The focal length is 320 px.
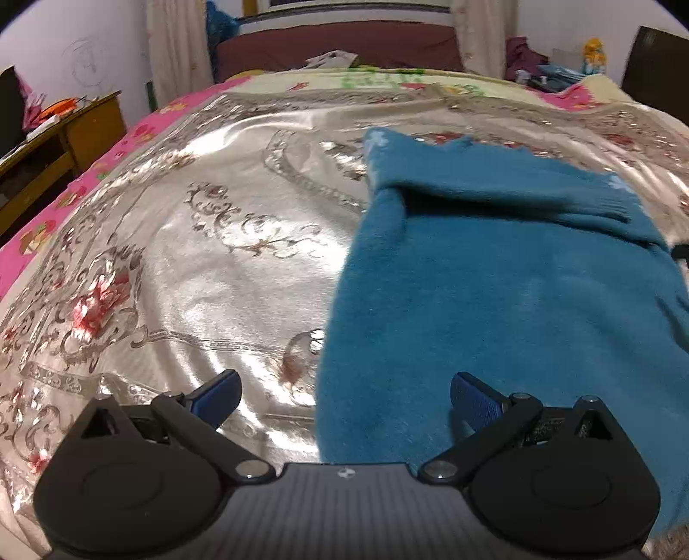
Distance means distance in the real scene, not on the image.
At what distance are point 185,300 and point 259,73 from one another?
1.785 metres

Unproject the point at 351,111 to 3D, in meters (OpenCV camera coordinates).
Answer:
(0.012, -0.349, 0.525)

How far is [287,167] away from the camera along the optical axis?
0.376m

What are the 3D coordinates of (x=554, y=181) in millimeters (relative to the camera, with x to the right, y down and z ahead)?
(279, -158, 340)

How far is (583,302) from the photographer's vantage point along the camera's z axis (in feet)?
0.700

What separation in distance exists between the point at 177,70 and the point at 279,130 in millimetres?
1766

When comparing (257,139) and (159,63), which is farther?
(159,63)

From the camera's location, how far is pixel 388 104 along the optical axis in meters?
0.558

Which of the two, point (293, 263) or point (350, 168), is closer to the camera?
point (293, 263)

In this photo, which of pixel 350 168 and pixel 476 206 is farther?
pixel 350 168

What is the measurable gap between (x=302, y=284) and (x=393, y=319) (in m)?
0.079

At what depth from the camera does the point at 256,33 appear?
57.16 inches

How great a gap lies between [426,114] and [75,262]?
669 millimetres

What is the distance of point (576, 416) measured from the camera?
7.1 centimetres

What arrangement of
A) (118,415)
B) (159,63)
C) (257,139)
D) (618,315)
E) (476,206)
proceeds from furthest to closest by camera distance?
(159,63) → (257,139) → (476,206) → (618,315) → (118,415)

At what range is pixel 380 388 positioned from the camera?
6.84 inches

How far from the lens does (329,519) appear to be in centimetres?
4.6

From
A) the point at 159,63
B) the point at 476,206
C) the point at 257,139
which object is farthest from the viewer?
the point at 159,63

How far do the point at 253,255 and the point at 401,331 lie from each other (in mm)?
144

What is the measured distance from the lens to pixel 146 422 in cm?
7.8

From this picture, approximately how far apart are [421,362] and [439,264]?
0.093 m

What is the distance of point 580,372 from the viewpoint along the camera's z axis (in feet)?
0.562

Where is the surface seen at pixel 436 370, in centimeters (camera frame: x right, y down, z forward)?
(5.4, 4.2, 18.3)
